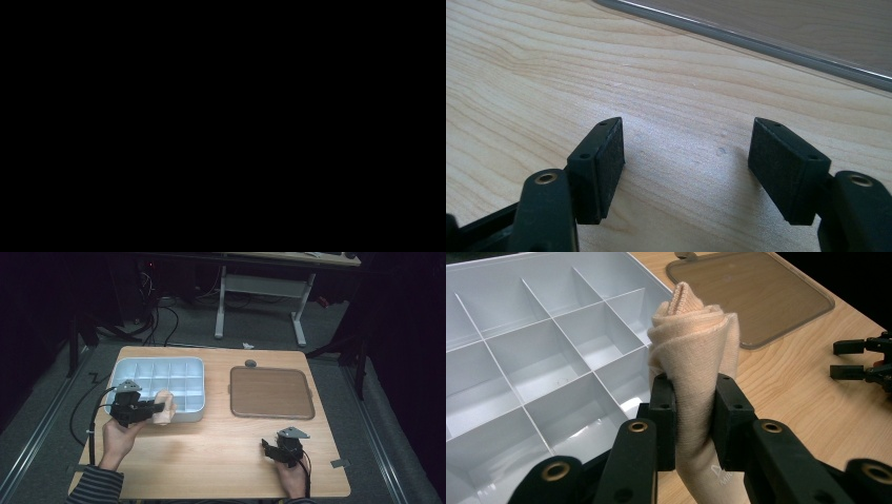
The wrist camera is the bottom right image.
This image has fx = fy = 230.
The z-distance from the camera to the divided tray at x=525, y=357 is 246 millimeters.
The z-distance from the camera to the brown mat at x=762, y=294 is 443 millimeters.
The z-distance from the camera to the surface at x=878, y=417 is 326 millimeters.
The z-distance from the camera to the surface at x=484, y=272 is 231 millimeters.
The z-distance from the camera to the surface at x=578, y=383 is 206 millimeters.
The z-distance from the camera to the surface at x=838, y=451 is 280 millimeters.
